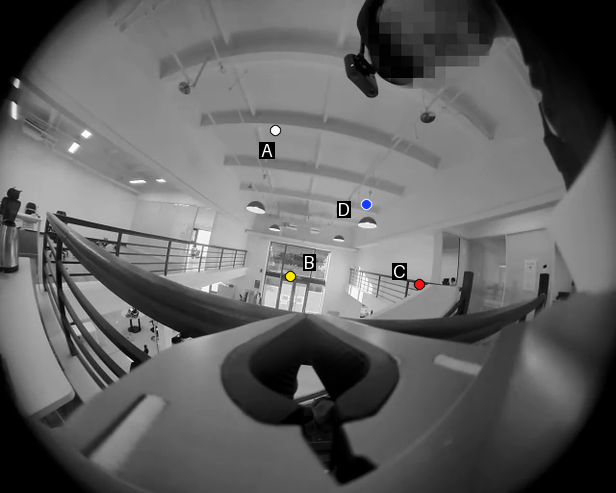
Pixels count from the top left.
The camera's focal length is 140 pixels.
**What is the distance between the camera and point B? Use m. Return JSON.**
{"estimate_m": 6.94}

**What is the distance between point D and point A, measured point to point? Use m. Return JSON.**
{"estimate_m": 3.57}

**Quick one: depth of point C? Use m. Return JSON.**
{"estimate_m": 2.78}

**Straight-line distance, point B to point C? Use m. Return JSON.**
{"estimate_m": 5.37}

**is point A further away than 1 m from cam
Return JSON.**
{"estimate": true}

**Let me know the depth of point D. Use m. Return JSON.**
{"estimate_m": 4.67}

